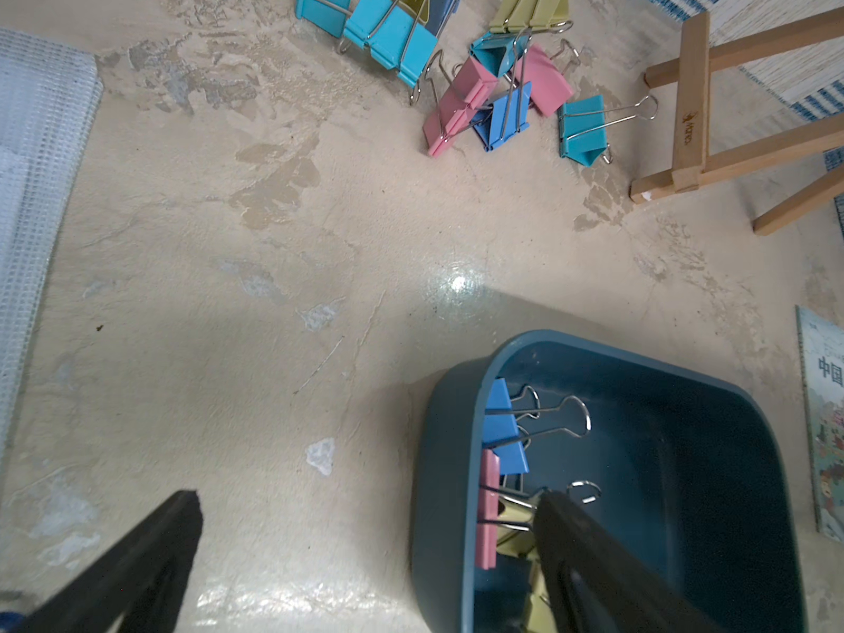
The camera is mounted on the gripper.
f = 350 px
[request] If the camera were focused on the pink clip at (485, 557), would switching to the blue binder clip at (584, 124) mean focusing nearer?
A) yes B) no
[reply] B)
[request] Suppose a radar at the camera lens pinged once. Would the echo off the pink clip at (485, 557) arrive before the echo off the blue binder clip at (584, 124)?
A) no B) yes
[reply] B)
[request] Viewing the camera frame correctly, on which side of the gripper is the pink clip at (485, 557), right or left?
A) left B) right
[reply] B)
